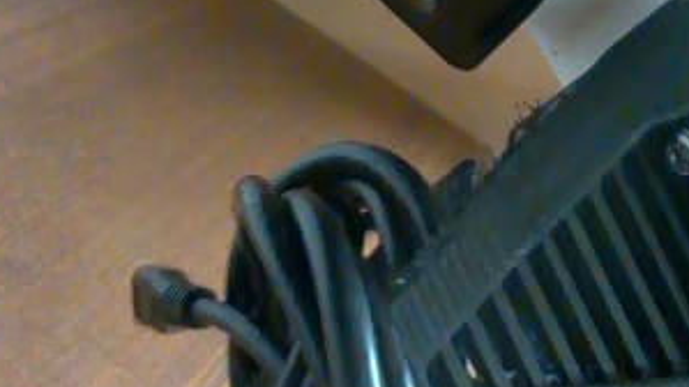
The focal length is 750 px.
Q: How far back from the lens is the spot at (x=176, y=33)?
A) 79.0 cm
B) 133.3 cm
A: A
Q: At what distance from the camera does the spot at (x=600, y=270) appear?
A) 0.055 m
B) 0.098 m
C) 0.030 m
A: B
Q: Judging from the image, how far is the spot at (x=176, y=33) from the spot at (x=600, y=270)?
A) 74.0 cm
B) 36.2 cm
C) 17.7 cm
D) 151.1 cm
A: A
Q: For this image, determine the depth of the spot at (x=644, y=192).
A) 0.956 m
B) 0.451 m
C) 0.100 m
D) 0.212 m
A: C
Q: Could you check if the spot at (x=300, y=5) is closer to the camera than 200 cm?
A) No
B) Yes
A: B
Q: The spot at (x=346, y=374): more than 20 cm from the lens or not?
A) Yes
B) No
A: B
